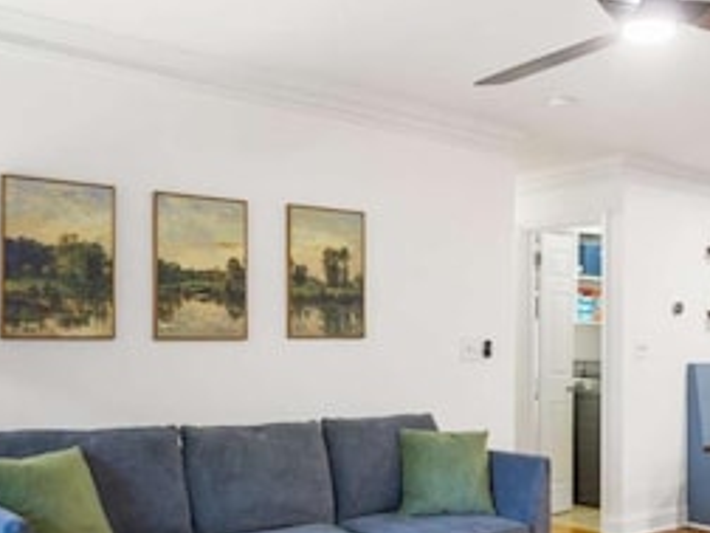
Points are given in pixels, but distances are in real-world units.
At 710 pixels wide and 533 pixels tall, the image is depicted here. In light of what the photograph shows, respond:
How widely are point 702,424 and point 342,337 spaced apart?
2.71 metres

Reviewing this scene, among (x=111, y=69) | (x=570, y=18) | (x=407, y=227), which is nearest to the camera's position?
(x=570, y=18)

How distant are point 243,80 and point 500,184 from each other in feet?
5.18

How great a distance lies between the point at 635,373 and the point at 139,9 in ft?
11.8

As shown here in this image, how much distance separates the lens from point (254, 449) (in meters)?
3.98

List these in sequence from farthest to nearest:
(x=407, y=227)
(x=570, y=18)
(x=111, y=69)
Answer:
(x=407, y=227) > (x=111, y=69) > (x=570, y=18)

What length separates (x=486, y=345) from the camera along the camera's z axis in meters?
5.08

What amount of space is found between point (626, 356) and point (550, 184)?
4.43 feet

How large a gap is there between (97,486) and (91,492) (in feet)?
0.64

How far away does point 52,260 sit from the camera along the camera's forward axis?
3.94 m

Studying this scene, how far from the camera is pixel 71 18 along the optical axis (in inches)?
151

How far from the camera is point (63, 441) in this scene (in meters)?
3.68

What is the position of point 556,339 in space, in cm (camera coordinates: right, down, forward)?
(146, 53, 651)

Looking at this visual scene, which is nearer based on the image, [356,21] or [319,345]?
[356,21]

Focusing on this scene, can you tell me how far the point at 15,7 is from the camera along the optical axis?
148 inches

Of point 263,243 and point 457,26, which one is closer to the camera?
point 457,26

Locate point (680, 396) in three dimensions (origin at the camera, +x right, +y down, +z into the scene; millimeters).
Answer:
(2199, 873, 5909)

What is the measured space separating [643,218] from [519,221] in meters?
1.00

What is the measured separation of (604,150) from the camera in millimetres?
5657

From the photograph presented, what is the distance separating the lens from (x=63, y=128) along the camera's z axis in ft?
13.2

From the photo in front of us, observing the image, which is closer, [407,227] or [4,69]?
[4,69]

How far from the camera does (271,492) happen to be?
12.9 ft

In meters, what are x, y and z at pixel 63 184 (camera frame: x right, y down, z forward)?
(-1.11, -0.30, 3.99)
